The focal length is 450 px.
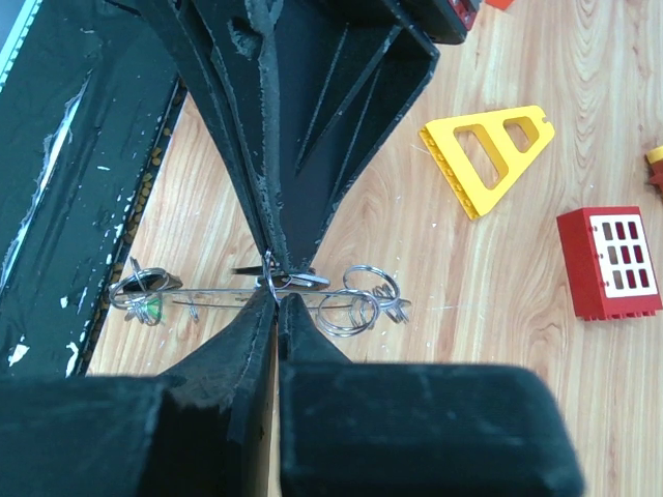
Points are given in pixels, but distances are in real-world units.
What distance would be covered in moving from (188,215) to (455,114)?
269 mm

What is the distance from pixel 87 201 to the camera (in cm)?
32.2

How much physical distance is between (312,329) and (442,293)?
30.3 centimetres

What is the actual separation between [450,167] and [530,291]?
13.6 cm

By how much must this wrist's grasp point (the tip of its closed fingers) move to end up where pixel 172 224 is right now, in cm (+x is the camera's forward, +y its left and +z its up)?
(18.9, 10.6, 3.6)

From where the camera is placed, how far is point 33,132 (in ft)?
1.039

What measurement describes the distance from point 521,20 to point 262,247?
47.2 cm

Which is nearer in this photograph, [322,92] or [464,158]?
[322,92]

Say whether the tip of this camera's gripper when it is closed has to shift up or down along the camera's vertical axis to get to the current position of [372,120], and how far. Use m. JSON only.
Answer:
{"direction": "up", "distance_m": 0.057}

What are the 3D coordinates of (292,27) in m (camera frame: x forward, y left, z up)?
(0.108, 0.010, 0.054)

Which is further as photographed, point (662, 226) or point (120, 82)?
point (662, 226)

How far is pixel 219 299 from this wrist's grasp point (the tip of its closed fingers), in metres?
0.201

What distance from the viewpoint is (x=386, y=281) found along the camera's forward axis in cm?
37.1

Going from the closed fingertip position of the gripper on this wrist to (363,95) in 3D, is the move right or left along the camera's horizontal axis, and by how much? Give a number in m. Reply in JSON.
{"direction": "right", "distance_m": 0.027}

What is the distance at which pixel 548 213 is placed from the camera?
1.449 ft

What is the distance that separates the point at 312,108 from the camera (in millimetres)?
121

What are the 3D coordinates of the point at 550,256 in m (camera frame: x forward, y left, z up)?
(0.432, -0.205, -0.007)

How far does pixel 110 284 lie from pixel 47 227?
62 millimetres

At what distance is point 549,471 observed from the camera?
1.21 inches

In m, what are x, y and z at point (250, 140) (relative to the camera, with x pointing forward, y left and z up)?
(0.113, 0.021, 0.028)

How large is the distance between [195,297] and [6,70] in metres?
0.228

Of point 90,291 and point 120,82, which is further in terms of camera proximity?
point 120,82

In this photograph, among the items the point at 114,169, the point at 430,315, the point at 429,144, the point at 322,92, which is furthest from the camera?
the point at 429,144

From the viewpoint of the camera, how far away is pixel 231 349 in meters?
0.092

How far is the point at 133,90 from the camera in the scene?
34.7cm

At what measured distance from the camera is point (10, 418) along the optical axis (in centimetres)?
3.0

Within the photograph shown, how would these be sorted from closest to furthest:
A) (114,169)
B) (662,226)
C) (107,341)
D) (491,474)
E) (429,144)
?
(491,474)
(107,341)
(114,169)
(429,144)
(662,226)
